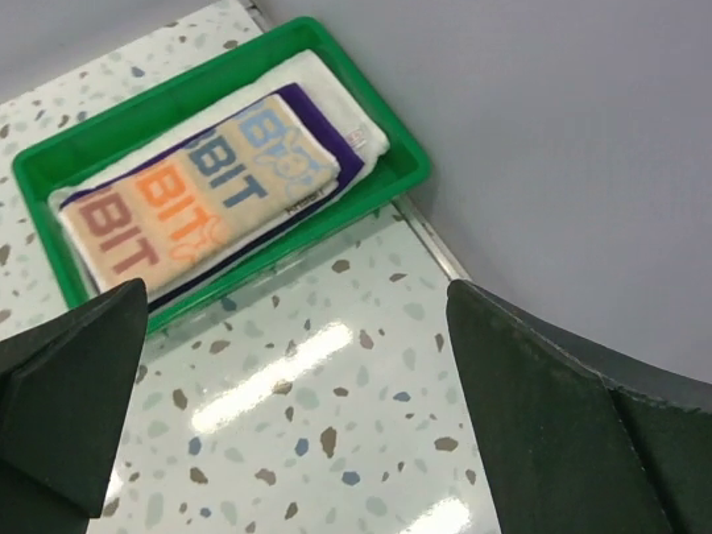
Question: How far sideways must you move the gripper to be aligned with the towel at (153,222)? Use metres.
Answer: Left by 0.143 m

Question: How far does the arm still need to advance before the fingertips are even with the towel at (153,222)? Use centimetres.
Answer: 25.0 cm

